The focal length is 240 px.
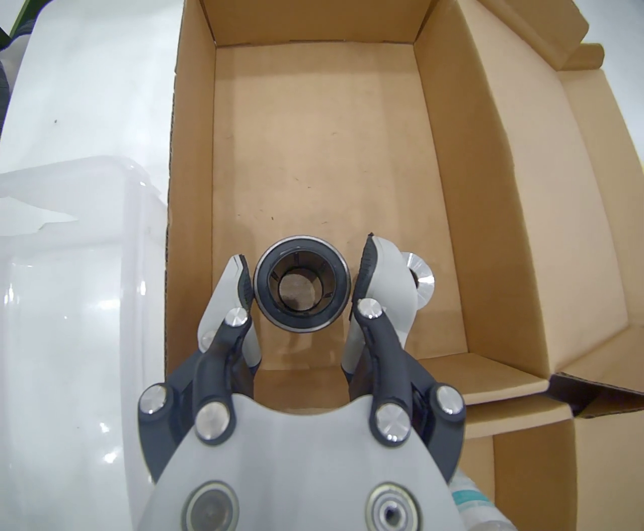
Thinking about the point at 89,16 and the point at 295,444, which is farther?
the point at 89,16

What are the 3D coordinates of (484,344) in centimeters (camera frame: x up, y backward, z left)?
(-6.4, -17.3, -12.6)

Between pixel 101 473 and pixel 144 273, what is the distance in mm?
199

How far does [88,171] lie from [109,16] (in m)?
0.294

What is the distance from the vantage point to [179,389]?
72 millimetres

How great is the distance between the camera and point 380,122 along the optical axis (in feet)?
0.721

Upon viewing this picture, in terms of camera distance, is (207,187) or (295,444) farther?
(207,187)

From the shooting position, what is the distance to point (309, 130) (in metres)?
0.215

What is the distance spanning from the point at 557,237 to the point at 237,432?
8.46 inches

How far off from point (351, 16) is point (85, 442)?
42.8 cm

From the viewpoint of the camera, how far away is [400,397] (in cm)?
6.3

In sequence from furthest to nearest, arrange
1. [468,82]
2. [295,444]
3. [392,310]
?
1. [468,82]
2. [392,310]
3. [295,444]

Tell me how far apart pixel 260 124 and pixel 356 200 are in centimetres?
11.1

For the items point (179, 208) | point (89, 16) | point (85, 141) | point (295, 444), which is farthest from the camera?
point (89, 16)

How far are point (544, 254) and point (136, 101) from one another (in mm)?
357

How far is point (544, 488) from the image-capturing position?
0.136 meters

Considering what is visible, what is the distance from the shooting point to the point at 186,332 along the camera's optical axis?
141mm

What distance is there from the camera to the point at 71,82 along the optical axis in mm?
222

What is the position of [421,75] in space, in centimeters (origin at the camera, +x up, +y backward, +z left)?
(18.1, -22.8, -10.6)

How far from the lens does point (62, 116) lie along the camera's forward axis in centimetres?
21.5

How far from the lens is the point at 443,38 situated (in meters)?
0.193

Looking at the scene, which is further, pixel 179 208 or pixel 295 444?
pixel 179 208

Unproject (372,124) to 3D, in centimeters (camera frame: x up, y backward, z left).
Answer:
(12.3, -21.9, -5.3)
